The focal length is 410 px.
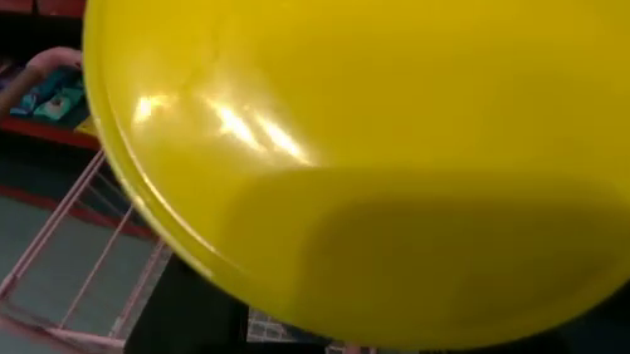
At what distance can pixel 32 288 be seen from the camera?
1385 millimetres

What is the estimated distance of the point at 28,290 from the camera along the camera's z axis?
4.507 ft

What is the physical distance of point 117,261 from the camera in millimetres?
1387

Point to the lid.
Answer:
(394, 123)

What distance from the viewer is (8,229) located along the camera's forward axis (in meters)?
1.597

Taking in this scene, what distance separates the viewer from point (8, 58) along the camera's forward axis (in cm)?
134.9

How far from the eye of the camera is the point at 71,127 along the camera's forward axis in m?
1.104

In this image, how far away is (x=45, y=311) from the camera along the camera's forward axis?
1.323 meters

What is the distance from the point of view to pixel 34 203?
5.444 feet
